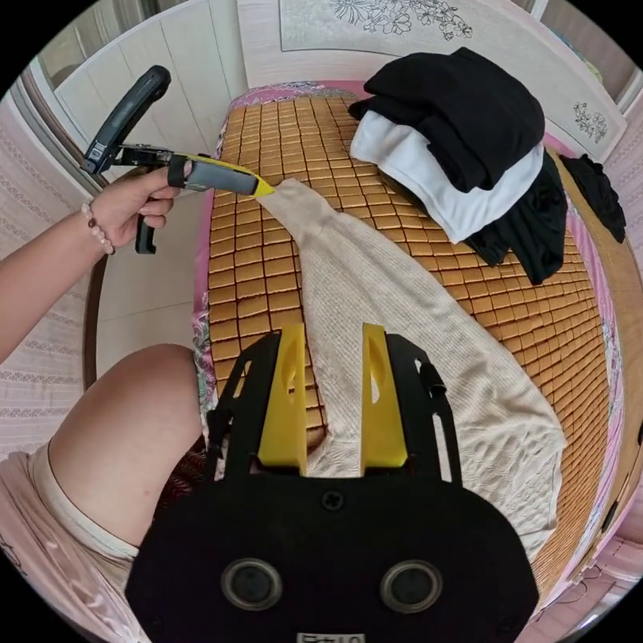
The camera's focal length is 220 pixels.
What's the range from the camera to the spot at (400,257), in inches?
Depth: 11.5 in.
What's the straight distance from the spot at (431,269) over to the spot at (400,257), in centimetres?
5.7 cm
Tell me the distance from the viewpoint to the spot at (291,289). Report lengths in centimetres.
29.4 cm, roughly.
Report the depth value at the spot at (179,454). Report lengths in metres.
The camera is 0.245 m from the spot at (179,454).
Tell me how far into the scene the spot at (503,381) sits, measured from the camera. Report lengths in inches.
Around 9.9 in.
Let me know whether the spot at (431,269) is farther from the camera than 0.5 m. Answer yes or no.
no
